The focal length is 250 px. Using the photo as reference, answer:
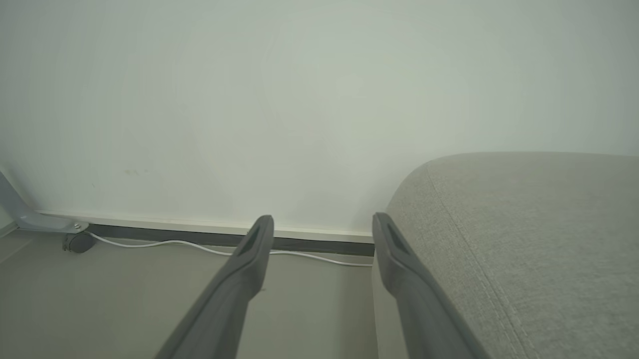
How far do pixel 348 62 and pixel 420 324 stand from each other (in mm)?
428

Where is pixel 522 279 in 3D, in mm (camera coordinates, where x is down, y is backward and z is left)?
(51, -150, -126)

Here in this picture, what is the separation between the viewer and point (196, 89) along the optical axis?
0.453m

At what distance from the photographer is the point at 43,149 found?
22.00 inches

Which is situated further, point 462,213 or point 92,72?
point 92,72

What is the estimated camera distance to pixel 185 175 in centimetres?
56.4

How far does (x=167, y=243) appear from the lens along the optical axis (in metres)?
0.668

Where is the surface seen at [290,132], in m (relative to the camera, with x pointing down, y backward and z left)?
(-0.128, -0.483, 0.058)

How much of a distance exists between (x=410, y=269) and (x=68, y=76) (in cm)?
69.5

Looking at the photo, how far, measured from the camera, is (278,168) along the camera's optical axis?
1.742ft

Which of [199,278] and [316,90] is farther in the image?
[199,278]

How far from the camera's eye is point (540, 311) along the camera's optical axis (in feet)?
0.433

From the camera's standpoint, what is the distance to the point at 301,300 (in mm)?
530

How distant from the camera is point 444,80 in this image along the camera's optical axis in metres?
0.406

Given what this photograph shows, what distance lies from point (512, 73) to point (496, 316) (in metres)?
0.420

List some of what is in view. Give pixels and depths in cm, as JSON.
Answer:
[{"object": "seat", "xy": [524, 249], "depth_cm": 16.5}]

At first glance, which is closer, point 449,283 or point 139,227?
point 449,283

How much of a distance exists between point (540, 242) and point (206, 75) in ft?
1.679
